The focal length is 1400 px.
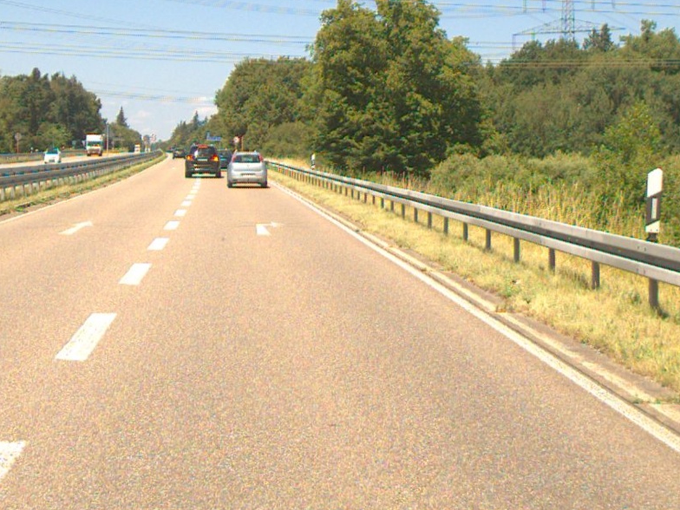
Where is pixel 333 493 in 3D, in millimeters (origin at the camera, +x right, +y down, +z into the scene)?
(-34, 1030, 6444)

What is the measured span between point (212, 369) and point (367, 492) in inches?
144

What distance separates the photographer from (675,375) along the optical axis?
961 cm

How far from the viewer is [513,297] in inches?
588

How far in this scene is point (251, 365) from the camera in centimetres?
1035

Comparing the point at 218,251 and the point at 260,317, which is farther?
the point at 218,251

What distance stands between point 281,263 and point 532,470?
12711mm

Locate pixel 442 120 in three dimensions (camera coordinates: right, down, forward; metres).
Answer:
(5.74, -7.20, 78.42)

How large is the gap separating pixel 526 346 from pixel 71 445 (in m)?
4.91

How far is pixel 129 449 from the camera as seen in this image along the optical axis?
734cm

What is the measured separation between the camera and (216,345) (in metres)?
11.2

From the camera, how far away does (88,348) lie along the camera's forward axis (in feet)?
35.9

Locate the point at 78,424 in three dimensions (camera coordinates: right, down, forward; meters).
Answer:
(-1.48, 0.91, 7.95)

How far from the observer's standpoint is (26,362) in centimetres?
1015

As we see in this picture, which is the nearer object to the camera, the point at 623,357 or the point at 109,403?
the point at 109,403

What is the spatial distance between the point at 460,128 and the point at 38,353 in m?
69.5

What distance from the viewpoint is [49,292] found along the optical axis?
1505 centimetres

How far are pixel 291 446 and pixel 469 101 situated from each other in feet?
238

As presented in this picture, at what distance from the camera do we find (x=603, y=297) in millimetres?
13714

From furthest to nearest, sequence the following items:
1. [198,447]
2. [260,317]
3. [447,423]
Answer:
1. [260,317]
2. [447,423]
3. [198,447]

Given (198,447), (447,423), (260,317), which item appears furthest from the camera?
(260,317)

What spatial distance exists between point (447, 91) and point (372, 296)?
65.1 meters

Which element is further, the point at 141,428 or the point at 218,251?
the point at 218,251
